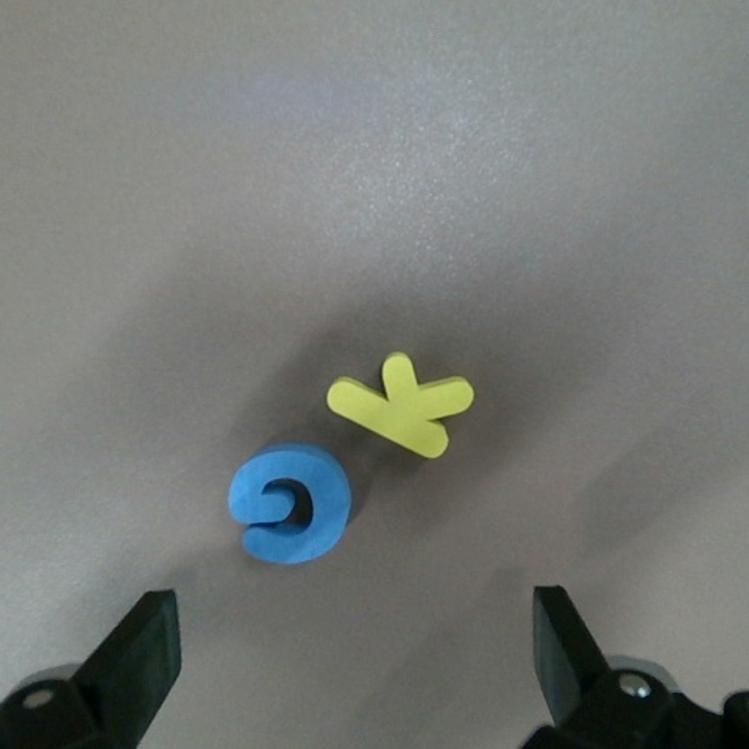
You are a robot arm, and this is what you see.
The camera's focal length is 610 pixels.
If the gripper were to line up with the blue letter at x=259, y=500, would it shift left or right? Reply in plain English. -> To grasp the blue letter at x=259, y=500, the jaws have to slide left.
How far is the blue letter at x=259, y=500 displaced vertically from the end effector's aim, in the end effector frame? Reply in plain English. -> In the gripper's frame, the blue letter at x=259, y=500 sits relative to its pointing line, up or down, at 3 centimetres up.
